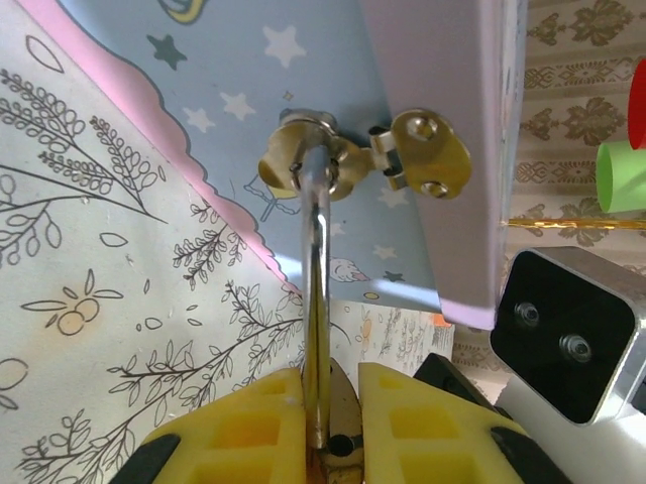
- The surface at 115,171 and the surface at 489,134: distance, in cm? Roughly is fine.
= 8
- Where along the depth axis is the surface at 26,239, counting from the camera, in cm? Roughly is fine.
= 7
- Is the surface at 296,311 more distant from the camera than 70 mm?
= Yes
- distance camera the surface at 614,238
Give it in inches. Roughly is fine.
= 21
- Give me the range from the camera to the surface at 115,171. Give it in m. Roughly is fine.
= 0.09
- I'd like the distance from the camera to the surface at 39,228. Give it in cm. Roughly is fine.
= 7
